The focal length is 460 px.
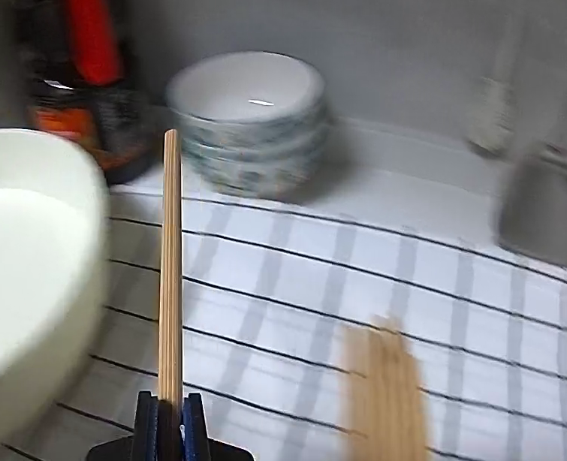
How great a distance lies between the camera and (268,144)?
328 mm

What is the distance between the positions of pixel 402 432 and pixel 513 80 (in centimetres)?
30.7

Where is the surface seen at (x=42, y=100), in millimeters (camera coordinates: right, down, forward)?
(-193, -116, 339)

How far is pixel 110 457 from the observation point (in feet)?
0.271

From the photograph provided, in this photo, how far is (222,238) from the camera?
1.111ft

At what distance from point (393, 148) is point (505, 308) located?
18.6 centimetres

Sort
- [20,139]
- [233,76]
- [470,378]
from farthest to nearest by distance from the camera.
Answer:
[233,76], [20,139], [470,378]

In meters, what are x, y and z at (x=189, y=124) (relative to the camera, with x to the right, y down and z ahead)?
(-0.065, -0.078, 0.327)

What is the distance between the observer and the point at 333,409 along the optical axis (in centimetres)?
25.8

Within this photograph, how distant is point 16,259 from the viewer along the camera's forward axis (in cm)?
29.5

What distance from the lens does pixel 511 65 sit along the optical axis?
1.160 feet

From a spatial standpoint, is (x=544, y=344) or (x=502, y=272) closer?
(x=544, y=344)

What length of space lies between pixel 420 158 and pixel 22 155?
1.171 feet

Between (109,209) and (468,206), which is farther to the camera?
(468,206)

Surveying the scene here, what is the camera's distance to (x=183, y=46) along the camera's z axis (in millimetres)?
408

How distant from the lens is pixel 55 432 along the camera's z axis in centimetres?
22.5

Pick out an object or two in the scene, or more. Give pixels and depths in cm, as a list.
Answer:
- white bowl (43, 332): 18.7 cm
- checked cloth (540, 392): 27.5 cm

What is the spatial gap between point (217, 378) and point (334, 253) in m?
0.124
